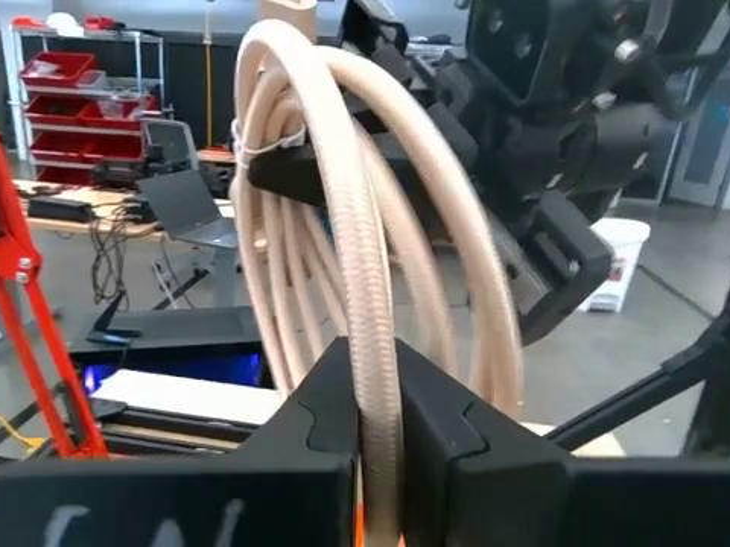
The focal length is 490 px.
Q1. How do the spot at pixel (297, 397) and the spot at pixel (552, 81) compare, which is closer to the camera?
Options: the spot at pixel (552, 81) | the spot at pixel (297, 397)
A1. the spot at pixel (297, 397)

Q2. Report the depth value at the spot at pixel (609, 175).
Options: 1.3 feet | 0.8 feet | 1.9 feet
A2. 0.8 feet

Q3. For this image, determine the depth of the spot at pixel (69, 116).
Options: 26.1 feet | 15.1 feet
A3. 15.1 feet

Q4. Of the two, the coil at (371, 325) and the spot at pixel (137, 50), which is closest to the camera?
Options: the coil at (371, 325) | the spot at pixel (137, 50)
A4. the coil at (371, 325)

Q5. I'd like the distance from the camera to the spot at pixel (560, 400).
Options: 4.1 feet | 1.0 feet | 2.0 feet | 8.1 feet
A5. 8.1 feet

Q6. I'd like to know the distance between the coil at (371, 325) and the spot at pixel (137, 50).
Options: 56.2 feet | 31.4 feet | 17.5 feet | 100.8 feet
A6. 17.5 feet

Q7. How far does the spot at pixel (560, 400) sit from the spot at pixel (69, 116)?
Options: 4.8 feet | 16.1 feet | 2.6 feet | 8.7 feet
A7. 16.1 feet

